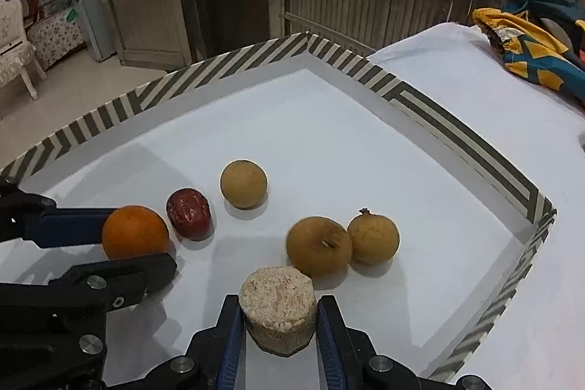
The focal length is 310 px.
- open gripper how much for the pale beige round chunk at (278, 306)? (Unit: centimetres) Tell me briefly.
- 2.7 cm
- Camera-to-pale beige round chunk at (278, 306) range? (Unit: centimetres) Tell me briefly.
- Estimated at 11.1 cm.
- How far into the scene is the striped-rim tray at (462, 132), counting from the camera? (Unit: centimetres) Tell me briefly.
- Maybe 15.4 cm.
